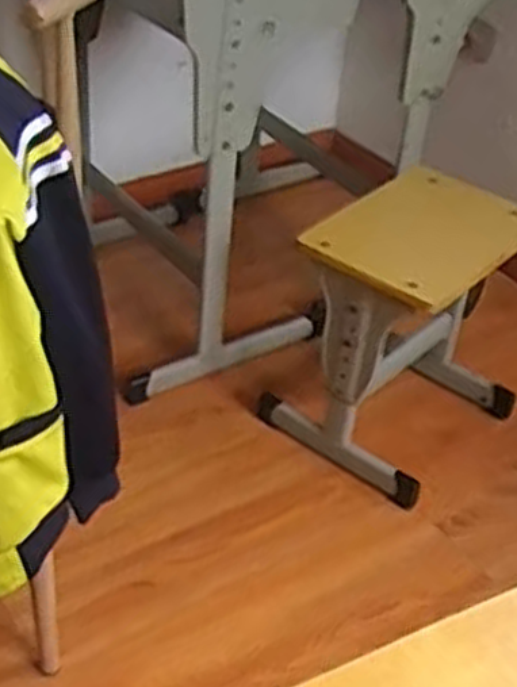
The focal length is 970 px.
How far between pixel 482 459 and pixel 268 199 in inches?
30.00

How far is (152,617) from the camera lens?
132.4 centimetres

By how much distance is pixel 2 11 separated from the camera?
154.6cm

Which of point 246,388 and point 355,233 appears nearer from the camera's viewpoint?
point 355,233

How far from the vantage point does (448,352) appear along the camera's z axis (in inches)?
64.99

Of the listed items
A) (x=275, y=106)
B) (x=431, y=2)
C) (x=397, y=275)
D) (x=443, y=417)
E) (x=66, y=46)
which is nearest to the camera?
(x=66, y=46)

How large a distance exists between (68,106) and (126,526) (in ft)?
1.943

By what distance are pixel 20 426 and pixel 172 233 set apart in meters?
1.186

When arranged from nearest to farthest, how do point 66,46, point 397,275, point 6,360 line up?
point 6,360
point 66,46
point 397,275

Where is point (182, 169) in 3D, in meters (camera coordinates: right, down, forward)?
(-0.165, -0.372, 2.101)

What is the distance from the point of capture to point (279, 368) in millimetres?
1742

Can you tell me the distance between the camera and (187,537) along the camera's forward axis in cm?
142.0

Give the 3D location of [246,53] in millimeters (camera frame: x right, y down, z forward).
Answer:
(-16, -397, 1352)

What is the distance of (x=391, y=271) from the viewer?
4.461 ft

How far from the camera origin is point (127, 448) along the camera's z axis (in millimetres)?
1530

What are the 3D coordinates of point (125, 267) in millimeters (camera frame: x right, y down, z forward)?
(-258, -147, 1881)

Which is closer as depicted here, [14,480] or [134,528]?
[14,480]

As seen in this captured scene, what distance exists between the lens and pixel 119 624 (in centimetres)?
130.5

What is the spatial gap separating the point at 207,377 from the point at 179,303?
295 millimetres

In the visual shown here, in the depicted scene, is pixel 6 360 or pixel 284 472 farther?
pixel 284 472

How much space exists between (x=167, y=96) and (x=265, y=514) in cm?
90.6

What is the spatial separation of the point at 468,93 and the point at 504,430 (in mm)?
620

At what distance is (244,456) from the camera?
156.6 centimetres
